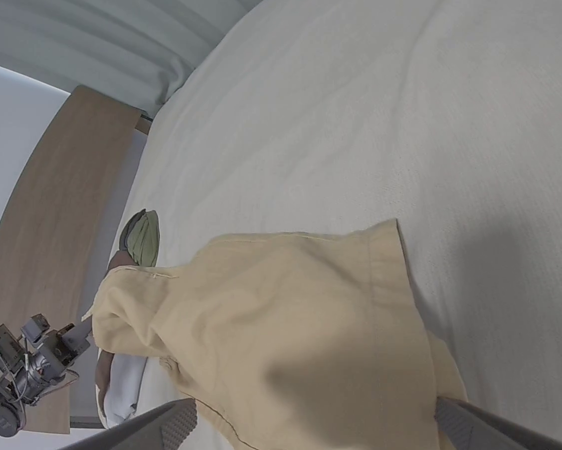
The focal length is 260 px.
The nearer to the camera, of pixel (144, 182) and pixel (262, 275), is pixel (262, 275).
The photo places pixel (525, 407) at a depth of 0.071m.
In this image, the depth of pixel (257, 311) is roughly 0.148m.
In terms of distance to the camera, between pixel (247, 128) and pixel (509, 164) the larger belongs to pixel (247, 128).
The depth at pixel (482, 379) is 0.093m.
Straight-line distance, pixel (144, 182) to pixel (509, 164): 0.973m.
